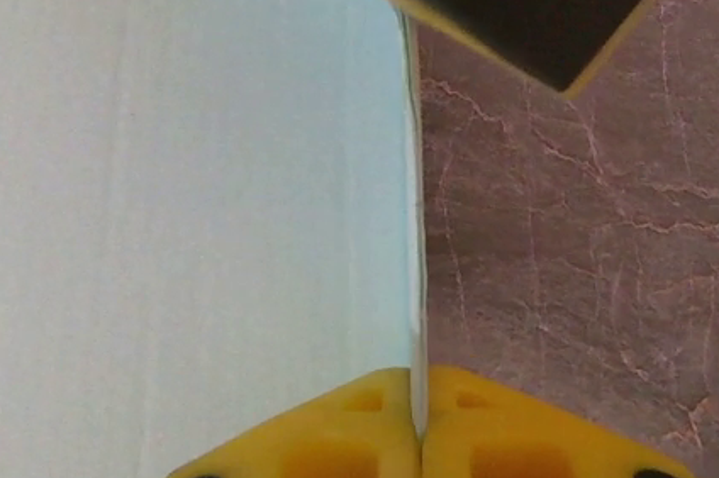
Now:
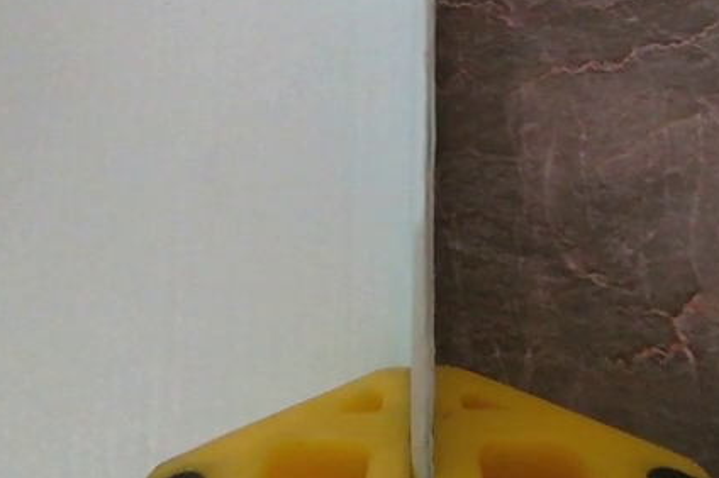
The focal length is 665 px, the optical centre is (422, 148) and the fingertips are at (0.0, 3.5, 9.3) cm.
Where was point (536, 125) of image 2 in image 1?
[610, 255]
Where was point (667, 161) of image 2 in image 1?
[691, 302]
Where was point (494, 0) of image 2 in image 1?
[589, 163]
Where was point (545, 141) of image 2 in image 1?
[615, 268]
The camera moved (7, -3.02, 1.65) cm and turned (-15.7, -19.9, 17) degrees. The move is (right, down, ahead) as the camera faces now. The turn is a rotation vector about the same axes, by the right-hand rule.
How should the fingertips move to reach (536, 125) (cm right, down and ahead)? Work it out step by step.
Match in image 1: (610, 255)
Lens distortion: small
With the camera's turn undone = (610, 255) rotated by (15.7, 19.9, -17) degrees = (899, -36)
Disparity in x = 899 - 536 = 363 px
Pixels from centre = 899 - 422 = 477 px
Depth = (focal length * move right - pixels from centre * move ahead) / disparity = (665 * 7 - 477 * 1.65) / 363 = (4655 - 787.05) / 363 = 3867.95 / 363 = 10.7 cm
Right of the camera = (x - centre x) * depth / focal length = (536 - 422) * 10.7 / 665 = 1.8 cm
Down from the camera = (y - centre y) * depth / focal length = (125 - 148) * 10.7 / 665 = -0.4 cm
From the fingertips = (right, down, depth) - fingertips = (1.8, -0.4, 10.7) - (0.0, 3.5, 9.3) = (1.8, -3.9, 1.4) cm
If I closed now, would that point be between the fingertips? no
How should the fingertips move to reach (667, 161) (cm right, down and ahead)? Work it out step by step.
Match in image 1: (691, 302)
Lens distortion: small
With the camera's turn undone = (691, 302) rotated by (15.7, 19.9, -17) degrees = (1027, -13)
Disparity in x = 1027 - 667 = 360 px
Pixels from centre = 1027 - 422 = 605 px
Depth = (focal length * move right - pixels from centre * move ahead) / disparity = (665 * 7 - 605 * 1.65) / 360 = (4655 - 998.25) / 360 = 3656.75 / 360 = 10.2 cm
Right of the camera = (x - centre x) * depth / focal length = (667 - 422) * 10.2 / 665 = 3.8 cm
Down from the camera = (y - centre y) * depth / focal length = (161 - 148) * 10.2 / 665 = 0.2 cm
From the fingertips = (right, down, depth) - fingertips = (3.8, 0.2, 10.2) - (0.0, 3.5, 9.3) = (3.8, -3.3, 0.9) cm
If I closed now, would that point be between the fingertips? no
